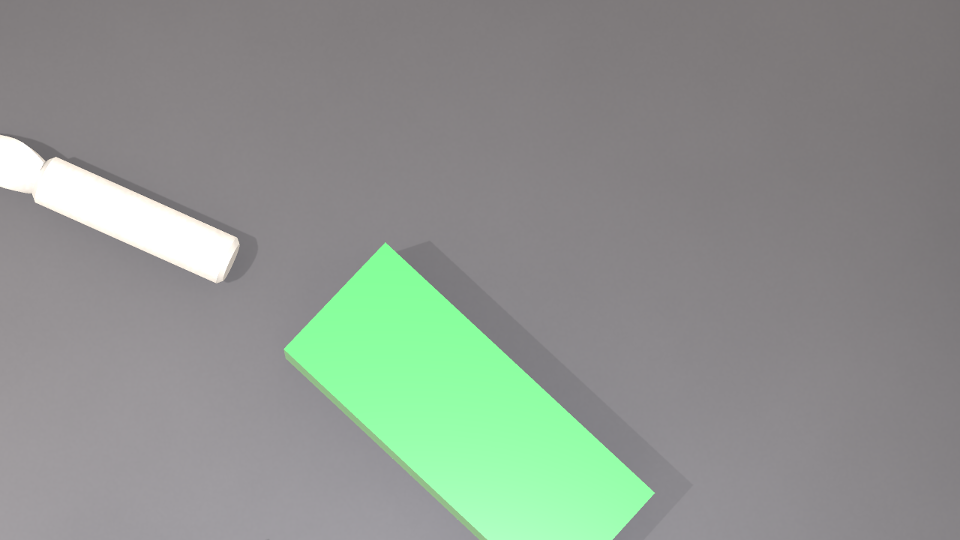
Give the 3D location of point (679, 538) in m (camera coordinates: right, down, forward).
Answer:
(0.036, 0.049, 0.406)

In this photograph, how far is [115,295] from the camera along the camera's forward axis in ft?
1.333

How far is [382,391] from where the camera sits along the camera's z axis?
0.391 meters

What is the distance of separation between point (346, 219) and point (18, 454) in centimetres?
7.3

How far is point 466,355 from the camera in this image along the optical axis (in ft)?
1.288

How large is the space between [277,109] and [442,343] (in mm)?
56

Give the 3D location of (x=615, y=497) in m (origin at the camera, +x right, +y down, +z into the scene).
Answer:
(0.024, 0.040, 0.391)

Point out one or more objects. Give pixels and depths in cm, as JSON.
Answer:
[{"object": "block", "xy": [461, 412], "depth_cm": 39.1}]

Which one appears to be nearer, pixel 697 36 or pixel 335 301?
pixel 335 301

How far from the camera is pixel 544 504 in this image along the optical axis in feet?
1.279

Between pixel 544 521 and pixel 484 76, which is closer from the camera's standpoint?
pixel 544 521

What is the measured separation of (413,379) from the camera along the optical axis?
0.392 metres

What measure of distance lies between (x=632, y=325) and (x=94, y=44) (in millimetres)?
112

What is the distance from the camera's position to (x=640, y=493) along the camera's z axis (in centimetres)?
39.1

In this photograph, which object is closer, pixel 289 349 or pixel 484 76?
pixel 289 349

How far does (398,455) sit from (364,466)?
17mm

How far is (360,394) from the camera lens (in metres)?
0.391

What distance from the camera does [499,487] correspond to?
1.279 ft
